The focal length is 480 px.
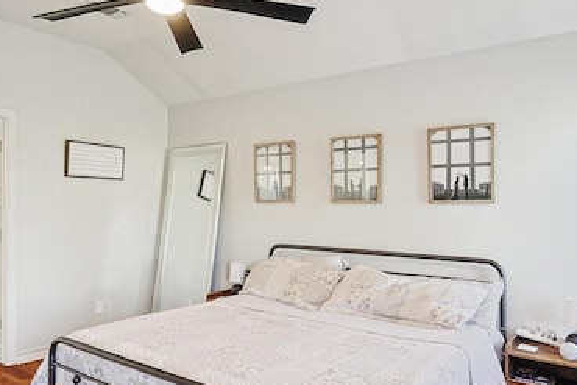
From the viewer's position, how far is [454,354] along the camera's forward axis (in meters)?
2.57

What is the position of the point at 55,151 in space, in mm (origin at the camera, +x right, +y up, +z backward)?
(-2207, 381, -4422)

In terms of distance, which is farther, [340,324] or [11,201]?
[11,201]

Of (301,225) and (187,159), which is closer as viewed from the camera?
(301,225)

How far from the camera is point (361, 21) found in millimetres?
3647

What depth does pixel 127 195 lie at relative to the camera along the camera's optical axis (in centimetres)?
507

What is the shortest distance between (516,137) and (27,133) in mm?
4016

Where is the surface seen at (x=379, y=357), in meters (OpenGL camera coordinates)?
(0.46, -0.85, -2.46)

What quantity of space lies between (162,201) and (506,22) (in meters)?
3.76

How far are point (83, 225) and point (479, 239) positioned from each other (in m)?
3.59

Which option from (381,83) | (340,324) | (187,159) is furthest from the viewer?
(187,159)

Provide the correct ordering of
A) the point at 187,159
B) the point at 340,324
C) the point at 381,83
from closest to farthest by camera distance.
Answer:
the point at 340,324
the point at 381,83
the point at 187,159

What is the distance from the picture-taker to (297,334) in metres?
2.89

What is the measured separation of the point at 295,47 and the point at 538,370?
118 inches

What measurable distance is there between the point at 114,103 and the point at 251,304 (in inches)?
106

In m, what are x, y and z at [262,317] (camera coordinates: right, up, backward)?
(-0.19, -0.87, -3.32)

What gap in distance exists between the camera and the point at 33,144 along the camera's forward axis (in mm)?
4253

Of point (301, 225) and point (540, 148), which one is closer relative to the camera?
point (540, 148)

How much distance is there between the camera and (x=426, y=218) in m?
3.78

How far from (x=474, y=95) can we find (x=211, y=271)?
9.57 ft

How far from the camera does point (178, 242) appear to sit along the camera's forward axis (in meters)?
5.18

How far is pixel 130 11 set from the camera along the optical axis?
3.89 metres

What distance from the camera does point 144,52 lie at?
15.5 ft
